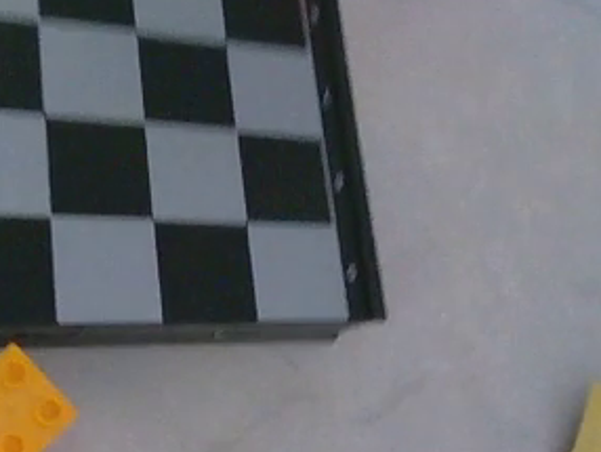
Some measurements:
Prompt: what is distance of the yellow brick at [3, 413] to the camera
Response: 10 inches

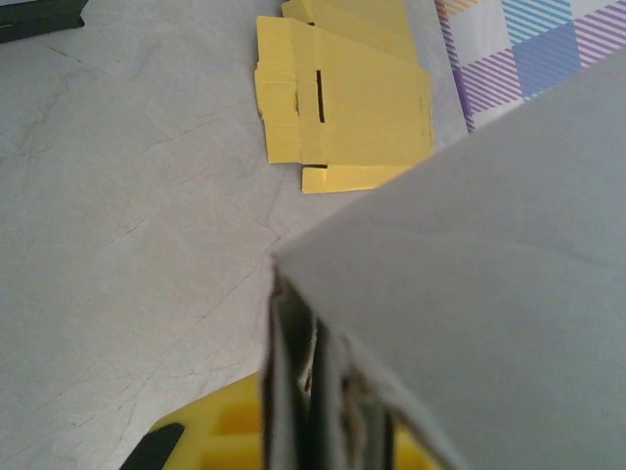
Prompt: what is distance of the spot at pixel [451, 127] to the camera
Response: 24 inches

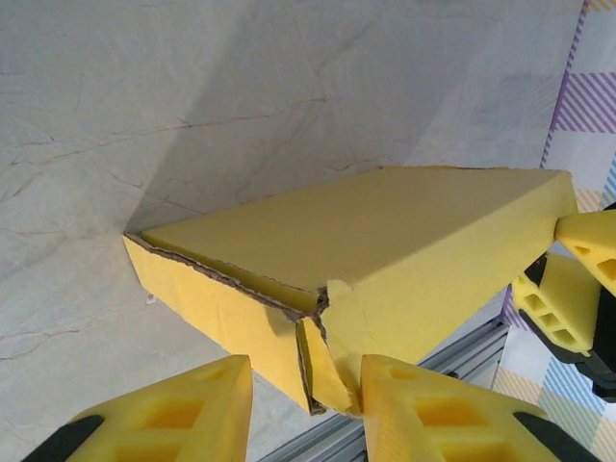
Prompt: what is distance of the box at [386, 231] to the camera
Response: 5 inches

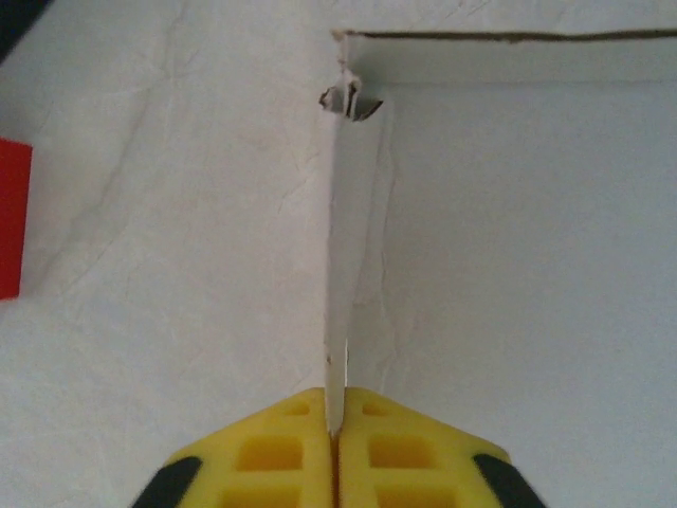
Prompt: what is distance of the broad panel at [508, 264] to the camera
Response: 6 inches

